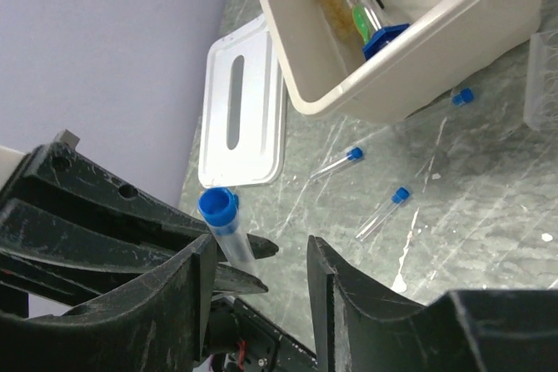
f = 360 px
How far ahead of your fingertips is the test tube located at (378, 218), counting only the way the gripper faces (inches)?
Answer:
around 6.8 inches
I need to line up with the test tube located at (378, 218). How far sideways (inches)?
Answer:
4.9 inches right
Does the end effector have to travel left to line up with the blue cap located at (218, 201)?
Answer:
yes
